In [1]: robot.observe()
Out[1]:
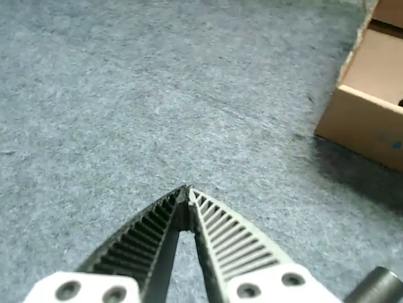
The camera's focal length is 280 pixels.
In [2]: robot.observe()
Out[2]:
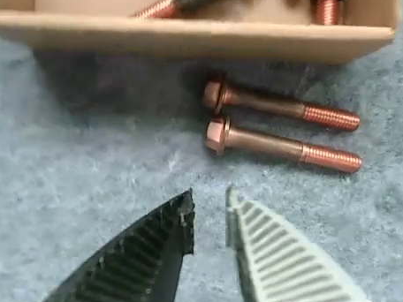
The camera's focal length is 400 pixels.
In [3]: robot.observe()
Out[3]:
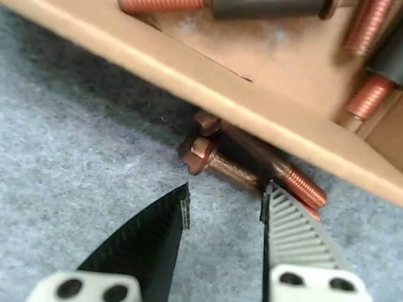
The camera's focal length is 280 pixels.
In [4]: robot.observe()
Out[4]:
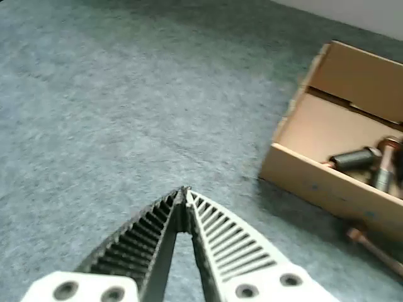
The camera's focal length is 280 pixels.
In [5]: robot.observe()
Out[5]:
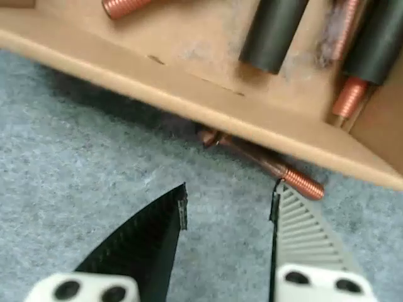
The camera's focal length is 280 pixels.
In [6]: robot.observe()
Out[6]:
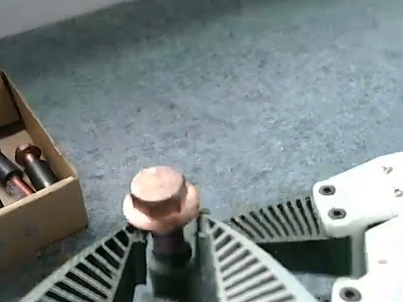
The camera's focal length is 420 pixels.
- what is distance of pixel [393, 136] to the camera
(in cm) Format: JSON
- {"value_cm": 36.6}
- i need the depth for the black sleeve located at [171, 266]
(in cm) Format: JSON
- {"value_cm": 13.0}
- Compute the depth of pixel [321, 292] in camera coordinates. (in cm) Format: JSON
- {"value_cm": 26.3}
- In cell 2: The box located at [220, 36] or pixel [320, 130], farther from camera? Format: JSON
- {"value": "pixel [320, 130]"}
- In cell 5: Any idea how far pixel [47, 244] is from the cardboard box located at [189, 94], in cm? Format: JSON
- {"value_cm": 13.2}
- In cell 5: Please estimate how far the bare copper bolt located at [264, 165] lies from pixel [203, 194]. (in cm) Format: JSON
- {"value_cm": 3.7}
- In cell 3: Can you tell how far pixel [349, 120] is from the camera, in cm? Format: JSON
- {"value_cm": 10.4}
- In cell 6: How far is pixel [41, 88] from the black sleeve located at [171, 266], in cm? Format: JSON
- {"value_cm": 32.3}
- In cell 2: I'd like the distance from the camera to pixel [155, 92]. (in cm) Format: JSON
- {"value_cm": 19.0}
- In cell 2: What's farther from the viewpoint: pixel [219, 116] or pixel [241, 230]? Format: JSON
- {"value": "pixel [219, 116]"}
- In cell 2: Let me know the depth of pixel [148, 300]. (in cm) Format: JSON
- {"value_cm": 8.9}
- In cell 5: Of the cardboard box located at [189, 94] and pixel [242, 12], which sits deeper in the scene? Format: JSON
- {"value": "pixel [242, 12]"}
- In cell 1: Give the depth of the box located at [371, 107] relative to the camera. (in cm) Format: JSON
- {"value_cm": 16.2}
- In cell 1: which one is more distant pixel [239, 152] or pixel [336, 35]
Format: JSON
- {"value": "pixel [336, 35]"}
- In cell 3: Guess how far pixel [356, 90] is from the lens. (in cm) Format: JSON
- {"value_cm": 10.0}
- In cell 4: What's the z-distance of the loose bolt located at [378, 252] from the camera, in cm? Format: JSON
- {"value_cm": 22.2}
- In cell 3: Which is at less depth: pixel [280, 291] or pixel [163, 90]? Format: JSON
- {"value": "pixel [280, 291]"}
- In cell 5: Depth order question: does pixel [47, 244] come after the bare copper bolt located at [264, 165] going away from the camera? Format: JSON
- {"value": true}
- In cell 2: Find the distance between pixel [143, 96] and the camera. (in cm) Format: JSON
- {"value_cm": 19.0}
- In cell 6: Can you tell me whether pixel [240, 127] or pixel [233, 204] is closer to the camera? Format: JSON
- {"value": "pixel [233, 204]"}
